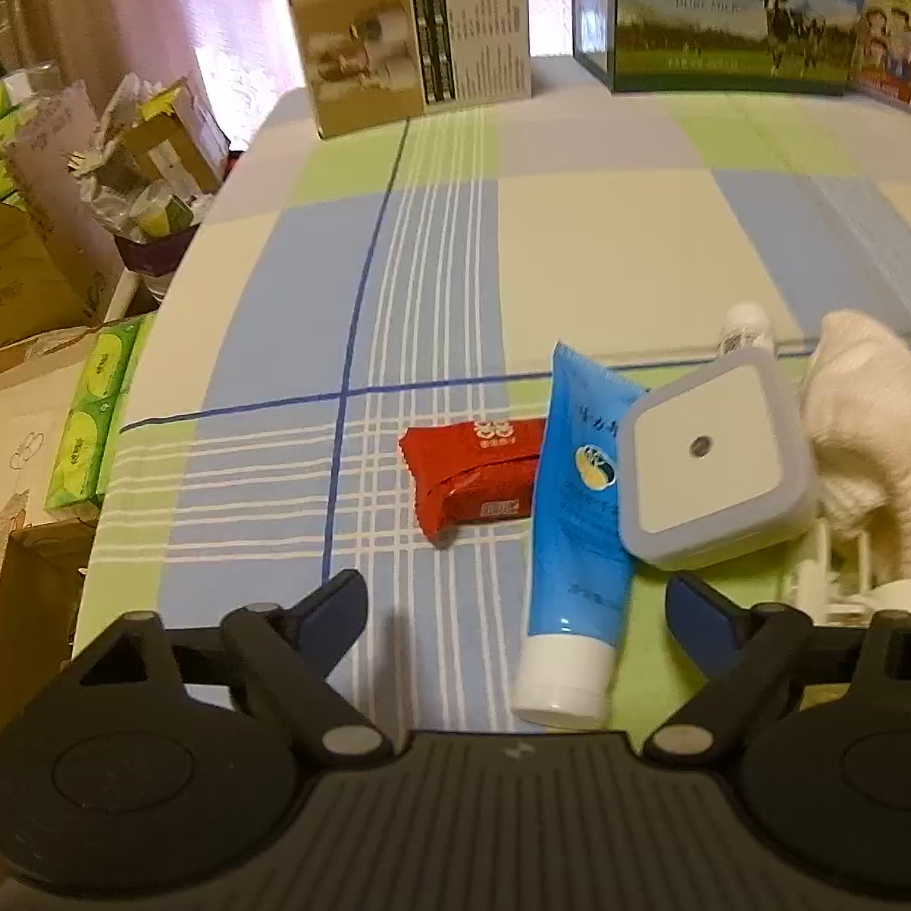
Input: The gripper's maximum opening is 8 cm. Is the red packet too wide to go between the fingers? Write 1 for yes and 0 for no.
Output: 0
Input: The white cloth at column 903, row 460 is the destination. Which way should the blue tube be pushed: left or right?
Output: right
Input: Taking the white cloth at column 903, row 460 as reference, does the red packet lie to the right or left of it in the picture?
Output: left
